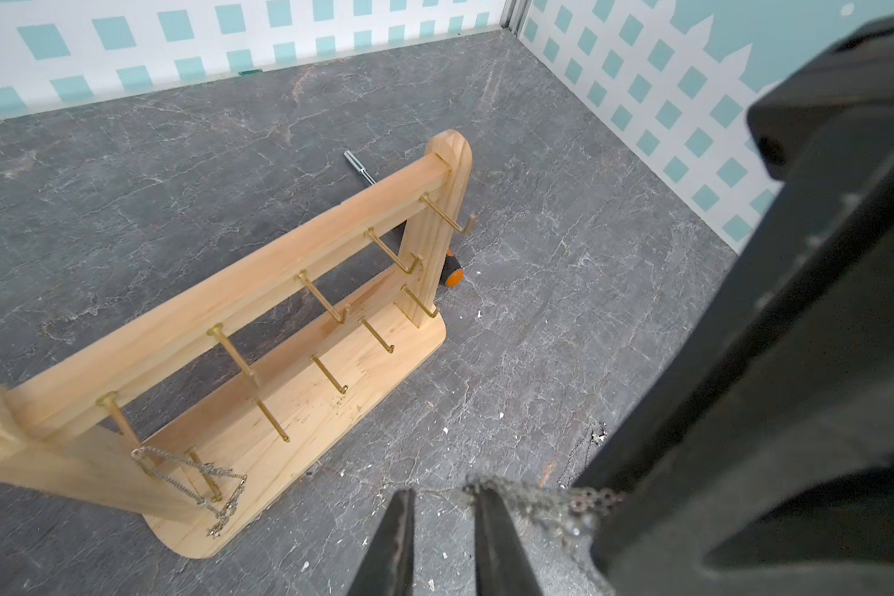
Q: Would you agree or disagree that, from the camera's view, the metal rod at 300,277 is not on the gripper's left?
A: Disagree
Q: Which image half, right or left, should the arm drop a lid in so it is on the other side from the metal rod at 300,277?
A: Right
